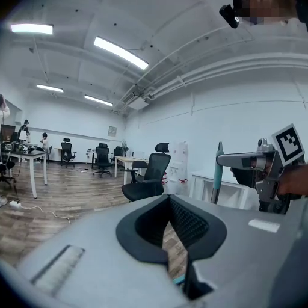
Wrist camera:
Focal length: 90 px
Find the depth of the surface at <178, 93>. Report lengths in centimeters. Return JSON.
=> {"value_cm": 229.2}
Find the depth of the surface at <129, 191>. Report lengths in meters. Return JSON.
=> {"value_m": 1.170}
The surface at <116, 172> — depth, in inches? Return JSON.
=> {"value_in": 116.4}
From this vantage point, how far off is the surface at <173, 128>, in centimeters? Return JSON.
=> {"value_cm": 232.3}
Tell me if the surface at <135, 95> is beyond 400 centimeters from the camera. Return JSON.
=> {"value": false}
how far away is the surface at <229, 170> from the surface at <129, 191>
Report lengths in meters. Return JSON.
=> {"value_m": 1.678}
